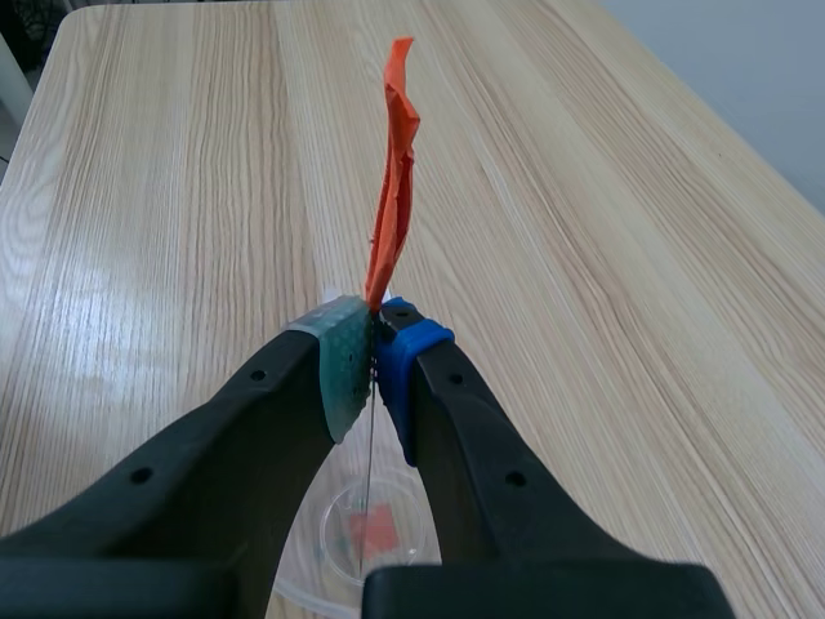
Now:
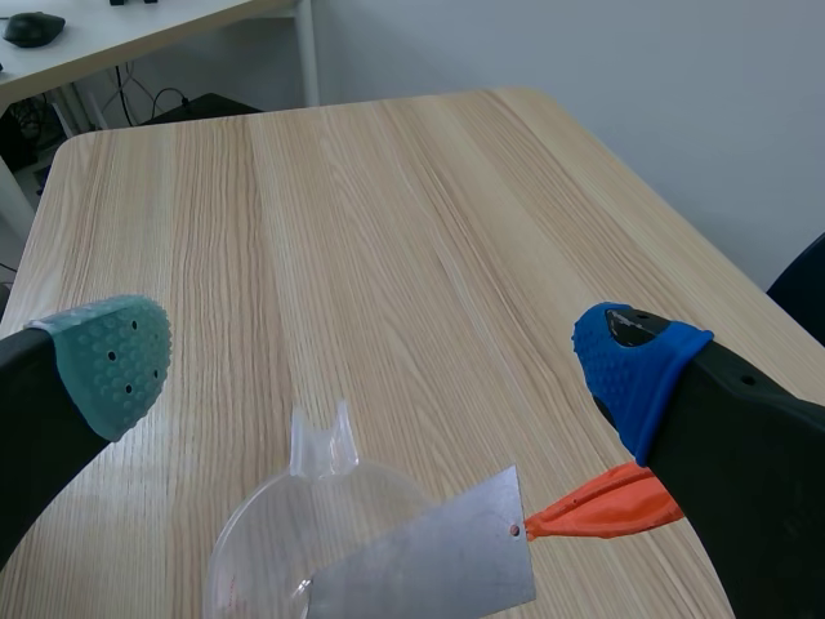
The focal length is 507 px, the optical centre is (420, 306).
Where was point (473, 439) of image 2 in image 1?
[515, 350]
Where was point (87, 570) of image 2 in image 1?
[89, 452]
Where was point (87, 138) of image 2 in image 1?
[95, 11]
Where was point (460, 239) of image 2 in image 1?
[504, 146]
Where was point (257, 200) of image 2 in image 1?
[282, 89]
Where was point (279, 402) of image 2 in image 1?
[302, 297]
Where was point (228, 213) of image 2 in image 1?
[251, 100]
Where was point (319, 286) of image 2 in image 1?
[348, 182]
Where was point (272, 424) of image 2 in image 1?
[294, 319]
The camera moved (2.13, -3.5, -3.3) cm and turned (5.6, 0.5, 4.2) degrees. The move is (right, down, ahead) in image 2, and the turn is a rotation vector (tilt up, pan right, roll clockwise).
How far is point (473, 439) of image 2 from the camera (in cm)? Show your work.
Match in image 1: (515, 350)
Lens distortion: small
With the camera's turn undone = (515, 350) rotated by (-5.6, -0.5, -4.2) degrees = (516, 393)
Parallax in y = 393 - 439 = -46 px
Pixels from centre = 393 - 306 = 87 px
Depth = (focal length × move down - pixels from centre × move ahead) / parallax = (507 × (-3.5) - 87 × (-3.3)) / (-46) = (-1774.5 - (-287.1)) / (-46) = -1487.4 / (-46) = 32.3 cm
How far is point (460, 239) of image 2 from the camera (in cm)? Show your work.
Match in image 1: (504, 146)
Lens distortion: small
With the camera's turn undone = (504, 146) rotated by (-5.6, -0.5, -4.2) degrees = (488, 194)
Parallax in y = 194 - 239 = -45 px
Pixels from centre = 194 - 306 = -112 px
Depth = (focal length × move down - pixels from centre × move ahead) / parallax = (507 × (-3.5) - (-112) × (-3.3)) / (-45) = (-1774.5 - 369.6) / (-45) = -2144.1 / (-45) = 47.6 cm
